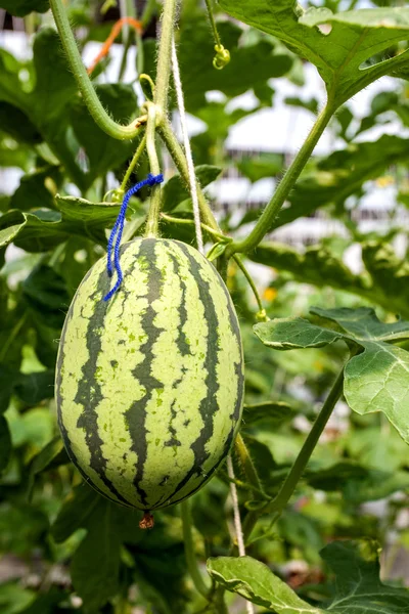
Input: What does the striped watermelon located at column 150, row 376 measure across, in inches? A rough figure will do.
Output: 5
Input: Is it the fuzzy stem located at column 283, row 186 or the striped watermelon located at column 150, row 376 that's larger?
Output: striped watermelon
Input: Looking at this photo, what's the depth of the hanging string located at column 186, row 147, in inches? A rough figure will do.
Output: 33
Input: Range to the thick green stem located at column 307, row 448, in inches? A rough figure will do.
Output: 36
